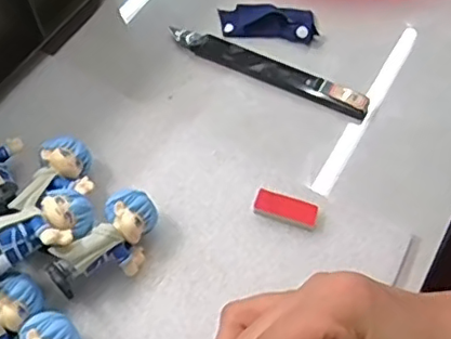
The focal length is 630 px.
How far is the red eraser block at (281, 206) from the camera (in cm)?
35.0
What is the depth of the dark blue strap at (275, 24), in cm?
43.1
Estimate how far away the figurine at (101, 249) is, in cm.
32.8
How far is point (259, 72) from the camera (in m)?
0.404
